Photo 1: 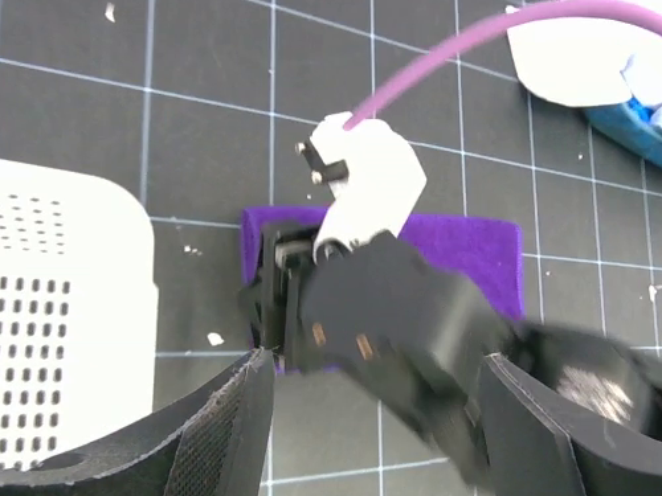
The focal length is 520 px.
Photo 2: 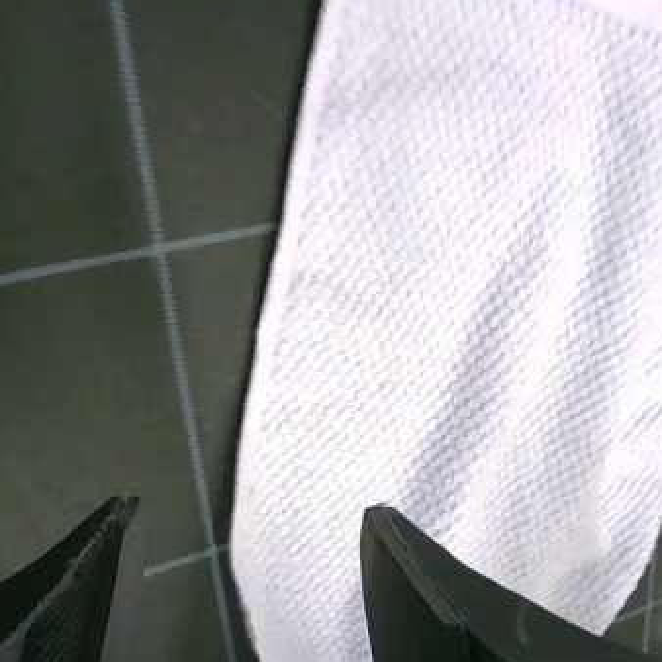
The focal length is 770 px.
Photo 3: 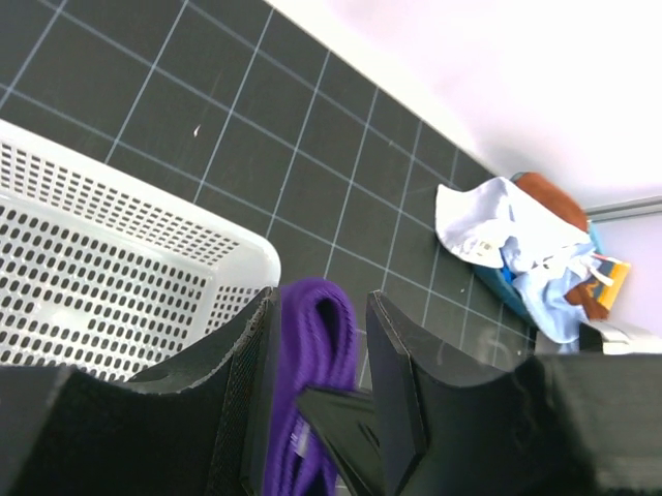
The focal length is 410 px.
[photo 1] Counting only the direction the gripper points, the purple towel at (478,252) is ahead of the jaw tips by 30.6cm.
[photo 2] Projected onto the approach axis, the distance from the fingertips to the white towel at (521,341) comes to 12.5cm.
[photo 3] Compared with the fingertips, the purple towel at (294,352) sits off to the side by 1.6cm to the left.
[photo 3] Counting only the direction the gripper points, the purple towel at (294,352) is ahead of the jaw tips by 1.4cm.
